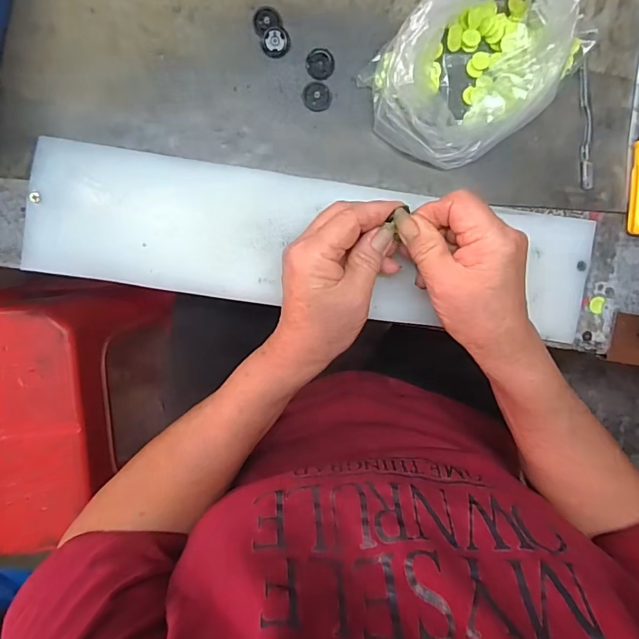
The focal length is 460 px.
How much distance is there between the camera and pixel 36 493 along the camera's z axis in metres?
0.51

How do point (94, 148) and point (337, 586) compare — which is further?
point (94, 148)

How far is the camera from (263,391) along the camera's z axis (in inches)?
11.25

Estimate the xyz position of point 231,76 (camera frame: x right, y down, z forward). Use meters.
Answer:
(-0.063, -0.174, 0.329)

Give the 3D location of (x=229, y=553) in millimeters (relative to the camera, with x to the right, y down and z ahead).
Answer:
(-49, 127, 249)

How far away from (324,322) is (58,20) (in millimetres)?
278

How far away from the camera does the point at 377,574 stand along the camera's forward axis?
237 mm

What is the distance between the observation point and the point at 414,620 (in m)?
0.22

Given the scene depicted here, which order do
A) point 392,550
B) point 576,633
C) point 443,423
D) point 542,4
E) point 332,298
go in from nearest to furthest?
1. point 576,633
2. point 392,550
3. point 332,298
4. point 542,4
5. point 443,423

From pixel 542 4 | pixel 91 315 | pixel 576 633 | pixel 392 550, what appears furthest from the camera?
pixel 91 315

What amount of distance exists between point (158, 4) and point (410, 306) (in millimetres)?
278

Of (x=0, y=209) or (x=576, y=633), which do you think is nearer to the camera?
(x=576, y=633)

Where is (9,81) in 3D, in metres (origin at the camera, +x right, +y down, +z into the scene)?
(-0.212, -0.163, 0.314)

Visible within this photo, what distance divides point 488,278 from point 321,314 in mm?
98

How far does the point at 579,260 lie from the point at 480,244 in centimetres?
13.2

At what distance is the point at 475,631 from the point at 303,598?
7.8 cm

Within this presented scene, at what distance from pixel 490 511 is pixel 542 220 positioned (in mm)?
211

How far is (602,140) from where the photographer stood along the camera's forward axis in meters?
0.34

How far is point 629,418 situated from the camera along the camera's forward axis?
1007 millimetres

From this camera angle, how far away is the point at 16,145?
1.041 feet

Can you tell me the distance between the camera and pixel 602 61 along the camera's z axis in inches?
13.44

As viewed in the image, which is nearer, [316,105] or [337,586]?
[337,586]

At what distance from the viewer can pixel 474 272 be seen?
0.862 ft
